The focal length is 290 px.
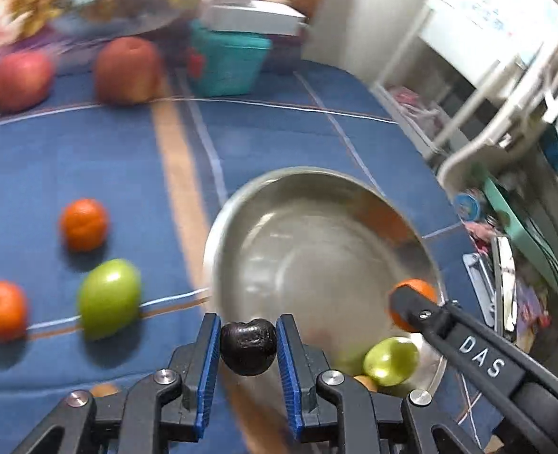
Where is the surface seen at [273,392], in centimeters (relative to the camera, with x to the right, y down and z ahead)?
(-0.1, 10.6, 16.6)

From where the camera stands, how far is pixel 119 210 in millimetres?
202

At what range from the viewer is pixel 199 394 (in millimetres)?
70

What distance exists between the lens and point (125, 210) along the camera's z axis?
203 mm

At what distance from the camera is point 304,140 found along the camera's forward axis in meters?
0.342

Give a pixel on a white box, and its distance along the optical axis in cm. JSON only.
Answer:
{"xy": [253, 12], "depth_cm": 25.3}

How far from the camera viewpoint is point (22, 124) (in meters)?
0.200

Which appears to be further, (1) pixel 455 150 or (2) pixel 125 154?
(1) pixel 455 150

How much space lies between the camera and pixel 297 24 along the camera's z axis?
0.966ft

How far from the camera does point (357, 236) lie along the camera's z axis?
0.290 meters

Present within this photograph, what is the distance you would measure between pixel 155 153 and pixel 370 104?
419 mm

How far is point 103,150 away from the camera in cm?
22.2

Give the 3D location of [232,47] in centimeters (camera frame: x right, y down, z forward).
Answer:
(-4.4, -19.6, 27.2)

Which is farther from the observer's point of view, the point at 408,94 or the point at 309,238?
the point at 408,94

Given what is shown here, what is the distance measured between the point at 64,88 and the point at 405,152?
0.504 metres

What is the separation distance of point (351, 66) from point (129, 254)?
587 mm

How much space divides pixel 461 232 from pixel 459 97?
55.2 cm

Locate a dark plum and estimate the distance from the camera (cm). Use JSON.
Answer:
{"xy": [247, 347], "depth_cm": 11.1}

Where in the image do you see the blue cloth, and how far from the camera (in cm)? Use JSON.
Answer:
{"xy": [49, 385], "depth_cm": 12.0}

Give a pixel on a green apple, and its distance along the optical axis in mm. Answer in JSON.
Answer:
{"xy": [109, 298], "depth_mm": 143}

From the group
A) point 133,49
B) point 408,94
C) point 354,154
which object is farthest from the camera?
point 408,94

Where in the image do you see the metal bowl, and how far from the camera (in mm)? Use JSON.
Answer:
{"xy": [240, 253], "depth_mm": 220}

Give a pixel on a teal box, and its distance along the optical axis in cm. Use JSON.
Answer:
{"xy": [228, 57], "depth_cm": 28.3}
